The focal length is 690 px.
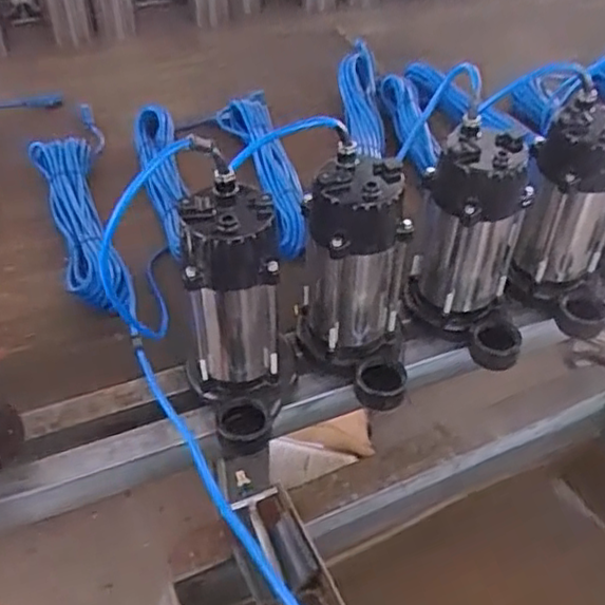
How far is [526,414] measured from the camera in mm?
756

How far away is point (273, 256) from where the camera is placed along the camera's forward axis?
627 mm

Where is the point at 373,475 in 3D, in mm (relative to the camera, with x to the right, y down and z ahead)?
(72, 175, 701)

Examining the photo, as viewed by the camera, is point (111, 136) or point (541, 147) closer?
point (541, 147)

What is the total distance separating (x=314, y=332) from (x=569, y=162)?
1.090 ft

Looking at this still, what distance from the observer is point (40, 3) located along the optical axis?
1398 millimetres

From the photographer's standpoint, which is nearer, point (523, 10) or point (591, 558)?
point (591, 558)

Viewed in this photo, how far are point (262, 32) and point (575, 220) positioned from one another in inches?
31.58

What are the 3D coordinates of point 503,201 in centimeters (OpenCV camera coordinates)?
(19.8, -10.0, 68.1)

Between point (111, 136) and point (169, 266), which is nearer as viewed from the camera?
point (169, 266)

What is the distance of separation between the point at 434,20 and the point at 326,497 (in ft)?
3.72

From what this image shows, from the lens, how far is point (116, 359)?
79.9 cm

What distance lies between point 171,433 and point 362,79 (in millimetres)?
700

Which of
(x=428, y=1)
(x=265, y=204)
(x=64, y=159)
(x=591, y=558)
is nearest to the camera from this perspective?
(x=265, y=204)

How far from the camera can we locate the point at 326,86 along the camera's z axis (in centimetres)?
144.0

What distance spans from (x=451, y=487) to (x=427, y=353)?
0.15m

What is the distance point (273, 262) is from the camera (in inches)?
24.77

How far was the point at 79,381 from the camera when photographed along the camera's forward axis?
774 millimetres

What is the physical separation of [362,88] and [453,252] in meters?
0.50

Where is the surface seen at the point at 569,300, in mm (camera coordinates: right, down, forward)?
(317, -3, 822)

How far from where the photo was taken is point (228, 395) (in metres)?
0.73

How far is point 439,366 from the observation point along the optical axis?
80.9 centimetres

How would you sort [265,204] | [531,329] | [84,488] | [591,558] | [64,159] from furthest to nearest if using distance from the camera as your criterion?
[64,159]
[531,329]
[591,558]
[84,488]
[265,204]
